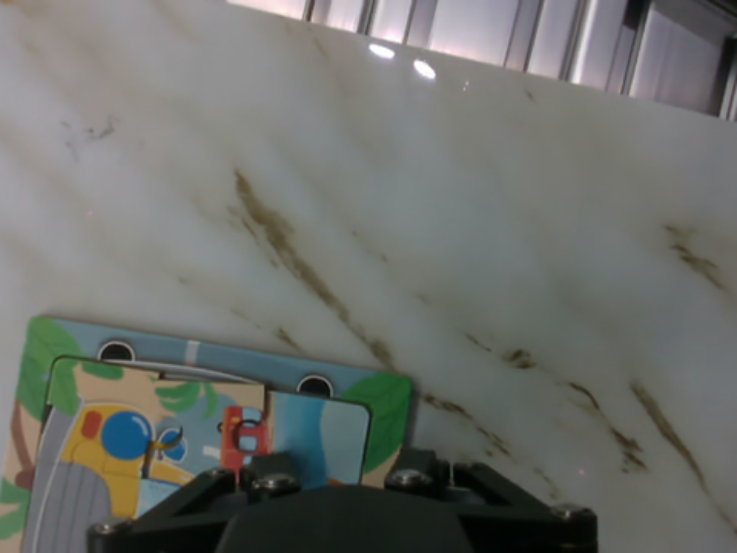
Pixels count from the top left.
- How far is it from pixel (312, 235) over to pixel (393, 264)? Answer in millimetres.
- About 34 mm apart.
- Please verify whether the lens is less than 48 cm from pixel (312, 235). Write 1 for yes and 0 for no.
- 1
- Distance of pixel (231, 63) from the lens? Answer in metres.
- Estimated at 0.267 m.
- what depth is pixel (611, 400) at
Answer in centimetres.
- Depth: 27.0 cm.
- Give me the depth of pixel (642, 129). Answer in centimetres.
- 27.0 cm from the camera.
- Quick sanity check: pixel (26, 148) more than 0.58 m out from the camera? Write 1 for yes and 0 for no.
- 0
